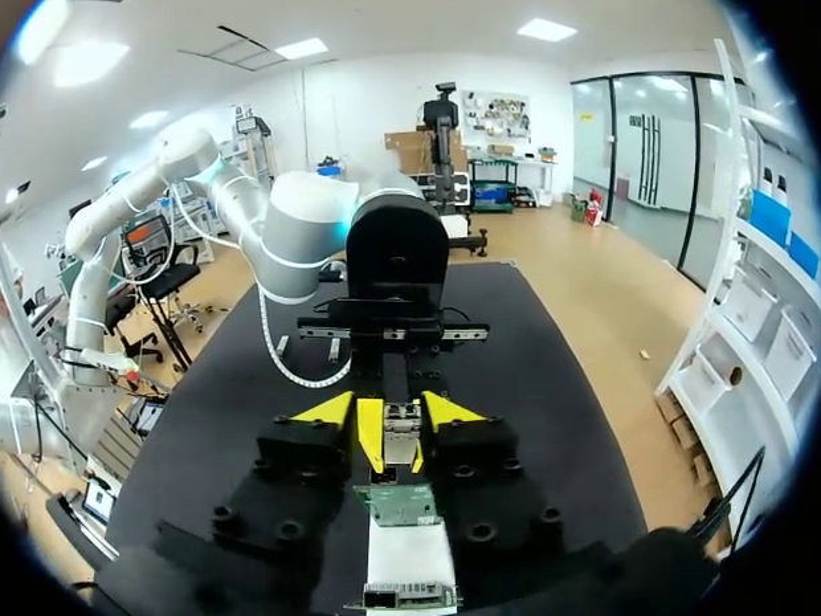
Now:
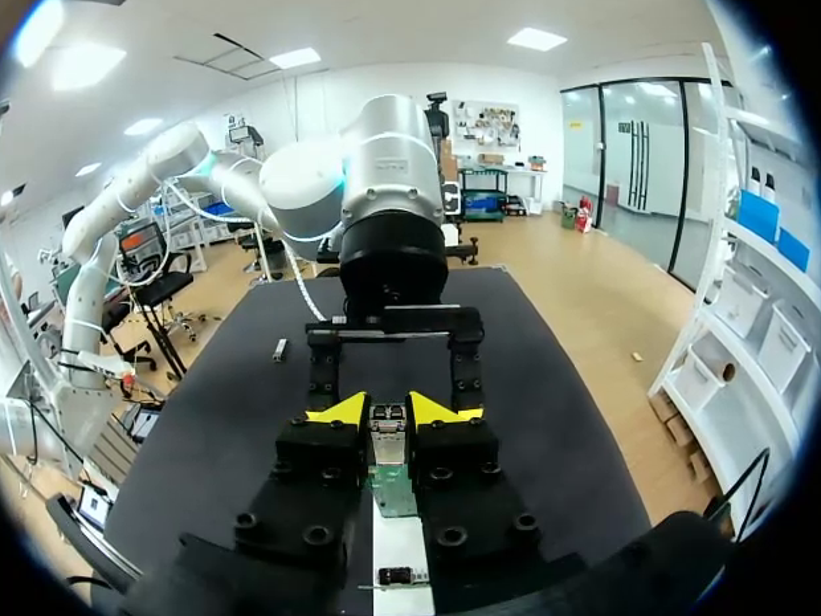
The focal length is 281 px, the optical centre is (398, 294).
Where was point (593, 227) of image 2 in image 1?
[603, 220]
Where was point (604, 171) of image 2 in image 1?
[614, 164]
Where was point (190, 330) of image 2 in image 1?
[196, 322]
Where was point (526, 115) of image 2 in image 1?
[536, 106]
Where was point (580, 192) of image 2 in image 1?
[590, 185]
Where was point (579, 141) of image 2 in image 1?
[589, 133]
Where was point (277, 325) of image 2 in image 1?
[279, 320]
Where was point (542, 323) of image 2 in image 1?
[550, 322]
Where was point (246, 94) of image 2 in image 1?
[253, 85]
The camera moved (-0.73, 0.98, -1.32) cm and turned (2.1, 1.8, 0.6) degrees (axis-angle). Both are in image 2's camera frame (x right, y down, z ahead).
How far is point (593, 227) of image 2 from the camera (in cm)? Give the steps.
Match in image 1: (603, 220)
Lens distortion: too large to triangulate
Depth by eye ≈ 335.7 cm
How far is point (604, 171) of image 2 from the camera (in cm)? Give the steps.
Match in image 1: (614, 164)
Lens distortion: too large to triangulate
Depth by eye ≈ 290.1 cm
